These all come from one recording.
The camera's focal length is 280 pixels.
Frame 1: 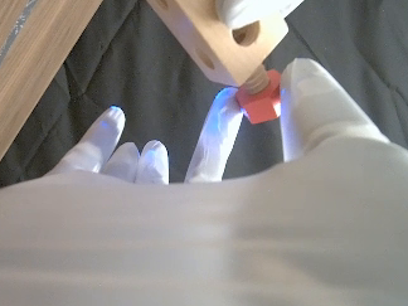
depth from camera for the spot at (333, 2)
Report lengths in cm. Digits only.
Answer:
64.5
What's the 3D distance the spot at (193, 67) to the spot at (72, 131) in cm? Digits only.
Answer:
28.4
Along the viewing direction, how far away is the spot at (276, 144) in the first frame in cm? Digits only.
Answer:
68.9
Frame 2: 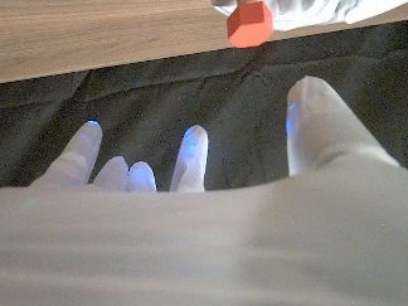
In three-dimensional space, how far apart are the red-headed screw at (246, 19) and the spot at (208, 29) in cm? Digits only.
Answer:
43.9
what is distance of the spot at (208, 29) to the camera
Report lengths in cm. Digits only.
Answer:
56.4
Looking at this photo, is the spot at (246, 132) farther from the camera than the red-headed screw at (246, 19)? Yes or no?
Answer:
yes
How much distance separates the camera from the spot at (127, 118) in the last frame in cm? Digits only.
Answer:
59.5
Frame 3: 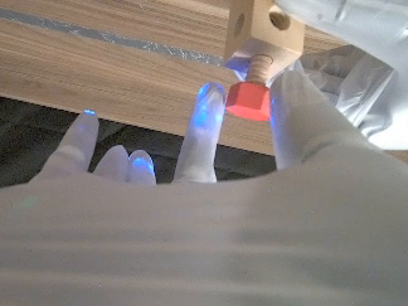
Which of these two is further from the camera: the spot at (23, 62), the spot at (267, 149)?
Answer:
spot at (267, 149)
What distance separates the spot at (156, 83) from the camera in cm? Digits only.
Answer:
46.9
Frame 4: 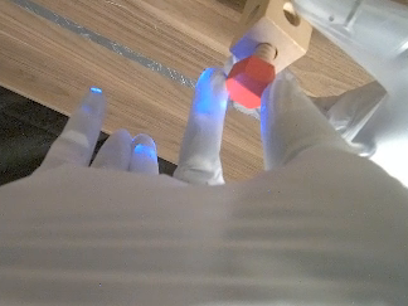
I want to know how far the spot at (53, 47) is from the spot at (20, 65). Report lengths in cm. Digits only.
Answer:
10.8
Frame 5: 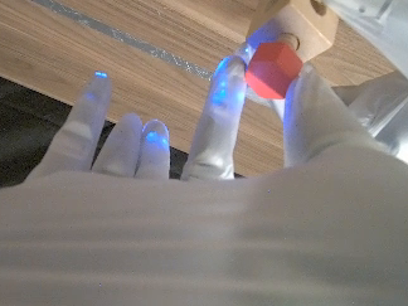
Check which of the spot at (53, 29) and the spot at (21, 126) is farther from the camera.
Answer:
spot at (21, 126)
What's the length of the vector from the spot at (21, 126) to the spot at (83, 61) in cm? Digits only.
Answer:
21.8
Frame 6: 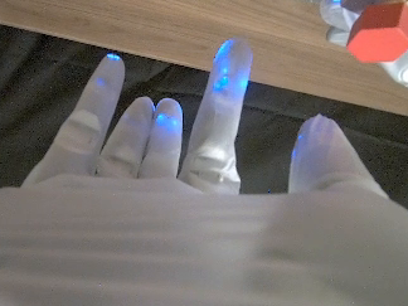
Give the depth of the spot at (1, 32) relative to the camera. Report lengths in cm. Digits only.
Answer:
57.0
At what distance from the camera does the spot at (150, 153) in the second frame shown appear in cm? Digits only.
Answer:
60.0
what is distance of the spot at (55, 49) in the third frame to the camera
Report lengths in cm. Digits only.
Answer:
41.2
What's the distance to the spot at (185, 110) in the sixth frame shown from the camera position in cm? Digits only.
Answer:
61.9
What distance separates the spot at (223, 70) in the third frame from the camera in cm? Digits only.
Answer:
42.6
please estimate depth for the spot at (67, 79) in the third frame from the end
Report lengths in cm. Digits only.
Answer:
48.2
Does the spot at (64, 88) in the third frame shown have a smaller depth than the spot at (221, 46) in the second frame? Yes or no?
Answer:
yes
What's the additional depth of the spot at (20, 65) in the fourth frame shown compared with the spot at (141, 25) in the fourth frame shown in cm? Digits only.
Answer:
11.3
